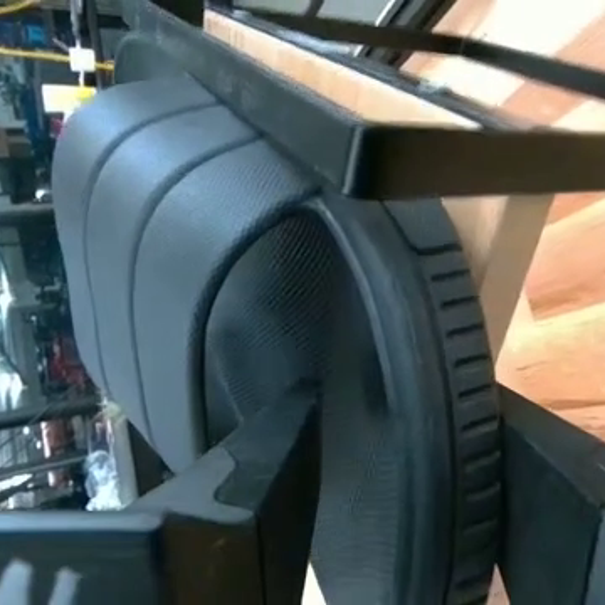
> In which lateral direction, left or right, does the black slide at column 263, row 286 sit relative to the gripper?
left
